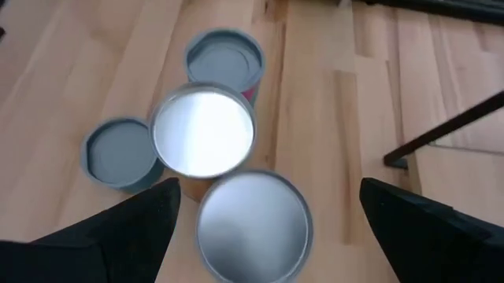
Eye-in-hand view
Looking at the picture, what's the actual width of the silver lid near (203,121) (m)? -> 0.065 m
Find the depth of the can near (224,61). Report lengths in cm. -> 20.6 cm
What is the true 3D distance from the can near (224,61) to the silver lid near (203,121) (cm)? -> 6.7 cm
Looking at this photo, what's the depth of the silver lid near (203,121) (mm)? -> 166 mm
